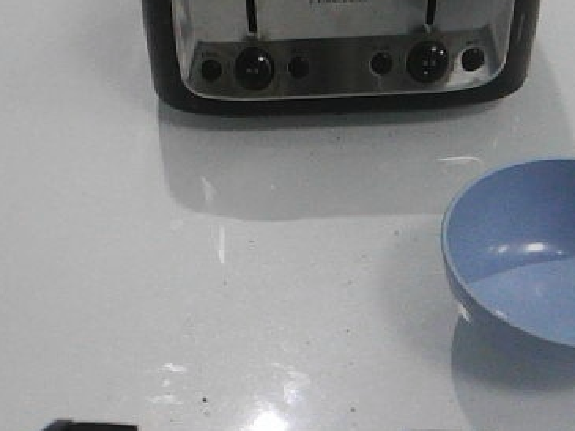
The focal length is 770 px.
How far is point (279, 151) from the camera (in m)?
0.541
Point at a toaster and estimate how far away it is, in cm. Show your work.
Pixel: (244, 35)
Opposite edges: (147, 37), (533, 37)
Span in the image = 533 - 147 = 386 px
Actual span ≈ 25.5 cm
Depth = focal length * actual span / span in the image = 770 * 25.5 / 386 = 50.9 cm
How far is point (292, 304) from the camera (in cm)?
45.1
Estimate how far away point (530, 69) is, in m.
0.587
